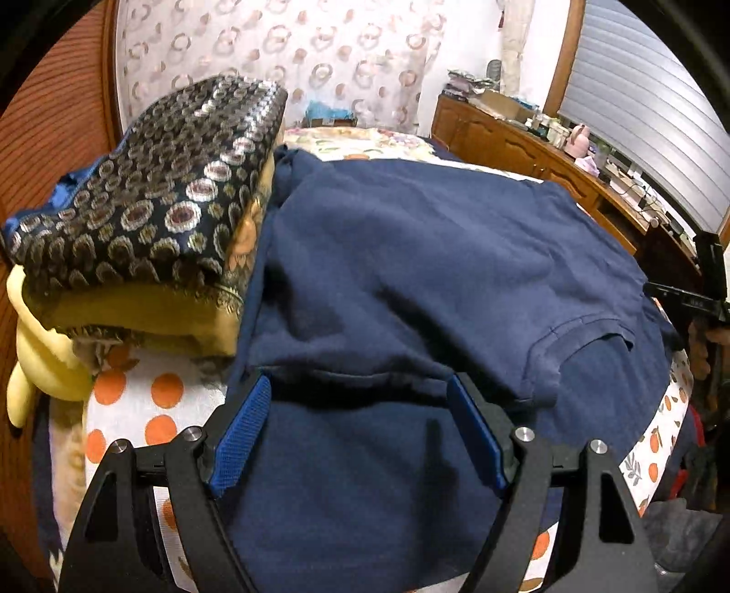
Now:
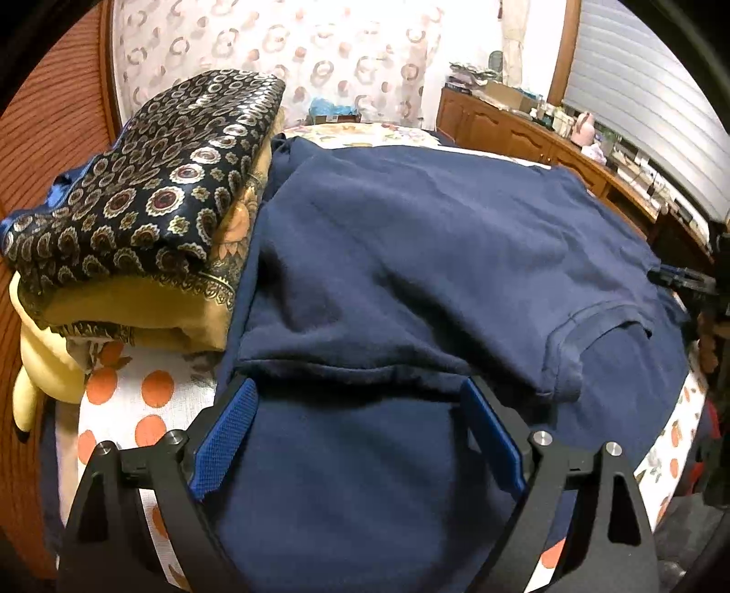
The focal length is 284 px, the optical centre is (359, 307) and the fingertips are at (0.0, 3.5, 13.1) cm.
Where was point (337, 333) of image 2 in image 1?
[339, 343]
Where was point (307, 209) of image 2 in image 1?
[310, 224]
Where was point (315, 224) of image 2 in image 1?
[318, 240]
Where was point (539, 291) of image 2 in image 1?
[523, 305]
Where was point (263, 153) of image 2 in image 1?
[267, 166]
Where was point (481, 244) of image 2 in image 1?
[470, 260]
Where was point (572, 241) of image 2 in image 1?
[557, 257]
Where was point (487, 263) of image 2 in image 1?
[475, 279]
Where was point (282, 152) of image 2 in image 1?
[284, 163]
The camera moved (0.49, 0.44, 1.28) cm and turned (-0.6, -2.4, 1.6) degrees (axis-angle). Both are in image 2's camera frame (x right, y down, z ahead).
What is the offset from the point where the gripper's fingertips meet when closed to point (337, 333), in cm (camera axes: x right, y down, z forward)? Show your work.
Same point in image 1: (339, 343)
Lens distortion: small
With the camera's turn undone = (339, 343) rotated by (0.6, 2.4, -1.6) degrees = (352, 340)
Shift in x = 352 - 337 = 15 px
Pixels from centre = 352 - 359 = -7 px
Depth = (focal length * move right - pixels from centre * move ahead) / shift = (284 * 0.49 - (-7) * 1.28) / 15 = (139.16 - (-8.96)) / 15 = 148.12 / 15 = 9.9 cm
Right of the camera = (x - centre x) * depth / focal length = (337 - 359) * 9.9 / 284 = -0.8 cm
Down from the camera = (y - centre y) * depth / focal length = (333 - 307) * 9.9 / 284 = 0.9 cm
From the fingertips = (right, down, depth) - fingertips = (-0.8, 0.9, 9.9) - (0.0, 3.5, 13.1) = (-0.8, -2.6, -3.2) cm
Between the fingers? no
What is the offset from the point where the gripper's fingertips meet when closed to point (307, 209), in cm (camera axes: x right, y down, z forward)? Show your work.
Same point in image 1: (310, 224)
Lens distortion: too large to triangulate
Estimated depth ≈ 14.2 cm
Right of the camera ≈ -2.7 cm
Down from the camera ≈ -5.2 cm
From the fingertips = (right, down, depth) - fingertips = (-2.7, -5.2, 14.2) - (0.0, 3.5, 13.1) = (-2.7, -8.7, 1.1) cm
Between the fingers? no
